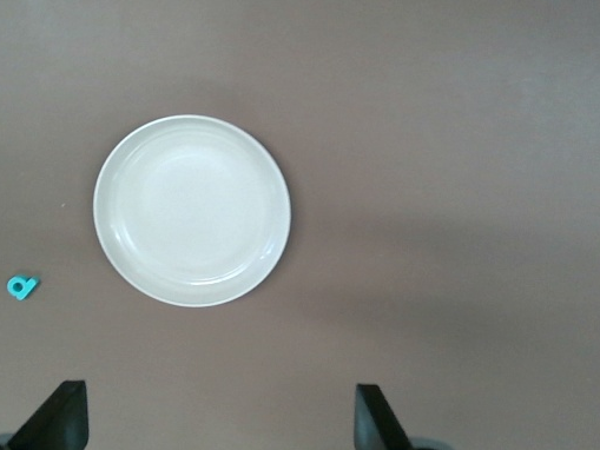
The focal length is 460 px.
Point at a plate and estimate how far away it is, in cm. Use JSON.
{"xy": [193, 209], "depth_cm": 47.9}
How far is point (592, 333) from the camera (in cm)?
50.1
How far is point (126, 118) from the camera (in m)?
0.462
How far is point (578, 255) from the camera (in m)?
0.480
